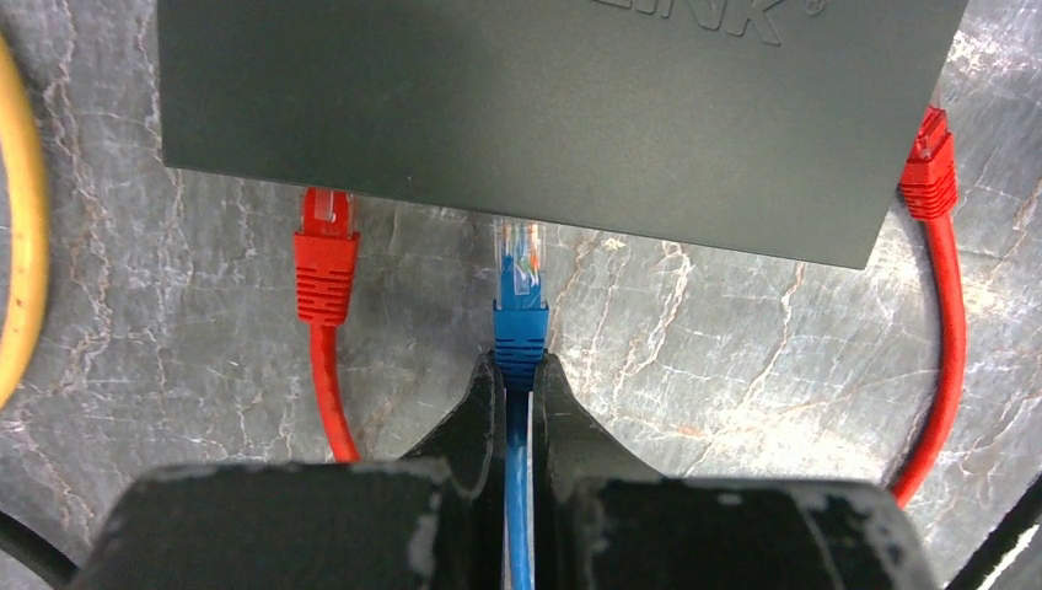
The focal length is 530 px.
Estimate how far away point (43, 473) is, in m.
0.142
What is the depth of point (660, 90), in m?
0.112
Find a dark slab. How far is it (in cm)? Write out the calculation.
Pixel: (554, 110)
Endpoints: (162, 134), (913, 134)
Span in the image = 913 − 162 = 751 px
Real span ≈ 15.9 cm
Distance = focal length × real span ÷ span in the image = 530 × 15.9 ÷ 751 = 11.2 cm
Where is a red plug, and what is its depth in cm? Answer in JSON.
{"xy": [326, 253], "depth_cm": 11.8}
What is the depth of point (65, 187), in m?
0.120
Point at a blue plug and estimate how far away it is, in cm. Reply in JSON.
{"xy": [519, 277], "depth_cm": 12.5}
